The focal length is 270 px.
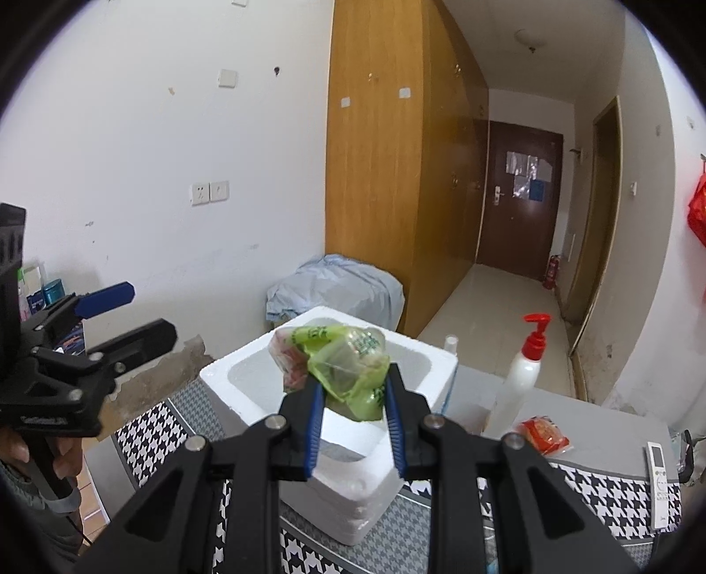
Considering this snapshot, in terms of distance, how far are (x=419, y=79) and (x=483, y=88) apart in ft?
7.143

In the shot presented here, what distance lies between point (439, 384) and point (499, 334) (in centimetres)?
205.5

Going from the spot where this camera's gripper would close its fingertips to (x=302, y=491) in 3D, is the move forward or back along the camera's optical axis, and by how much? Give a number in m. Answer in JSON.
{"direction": "forward", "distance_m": 0.036}

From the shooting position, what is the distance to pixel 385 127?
1181 millimetres

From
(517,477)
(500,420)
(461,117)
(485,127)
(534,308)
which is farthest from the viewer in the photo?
(485,127)

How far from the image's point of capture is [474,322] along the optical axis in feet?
6.889

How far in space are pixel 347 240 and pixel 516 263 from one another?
278.1 cm

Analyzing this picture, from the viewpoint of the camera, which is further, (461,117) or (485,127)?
(485,127)

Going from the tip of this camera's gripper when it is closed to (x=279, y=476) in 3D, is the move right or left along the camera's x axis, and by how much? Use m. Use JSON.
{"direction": "left", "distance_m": 0.023}

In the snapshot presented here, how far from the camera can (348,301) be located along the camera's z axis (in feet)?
4.058

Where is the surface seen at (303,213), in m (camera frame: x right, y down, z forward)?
(-0.280, -0.487, 1.442)

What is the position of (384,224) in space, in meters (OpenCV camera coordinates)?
(0.164, -0.411, 1.408)

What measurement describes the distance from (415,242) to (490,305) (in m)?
1.472

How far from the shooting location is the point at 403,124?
1.122 metres

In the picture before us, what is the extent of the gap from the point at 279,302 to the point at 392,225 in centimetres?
70.2

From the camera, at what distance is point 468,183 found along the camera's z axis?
2190 mm

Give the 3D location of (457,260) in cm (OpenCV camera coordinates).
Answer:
(101.0, -38.6, 247.0)

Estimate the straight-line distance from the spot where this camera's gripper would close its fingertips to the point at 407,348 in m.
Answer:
0.142

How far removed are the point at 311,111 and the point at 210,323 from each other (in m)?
1.234

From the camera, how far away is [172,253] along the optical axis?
2.912ft

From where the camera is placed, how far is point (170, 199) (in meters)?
0.807

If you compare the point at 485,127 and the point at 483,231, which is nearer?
the point at 485,127

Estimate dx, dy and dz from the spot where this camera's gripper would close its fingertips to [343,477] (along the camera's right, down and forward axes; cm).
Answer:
(-0.7, 6.9, 0.7)

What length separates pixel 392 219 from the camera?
137.1cm

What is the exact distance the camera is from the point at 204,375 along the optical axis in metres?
0.207

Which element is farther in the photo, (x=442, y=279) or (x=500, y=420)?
(x=442, y=279)

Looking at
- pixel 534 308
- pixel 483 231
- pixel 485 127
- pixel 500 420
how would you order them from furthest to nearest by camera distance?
pixel 483 231
pixel 485 127
pixel 534 308
pixel 500 420
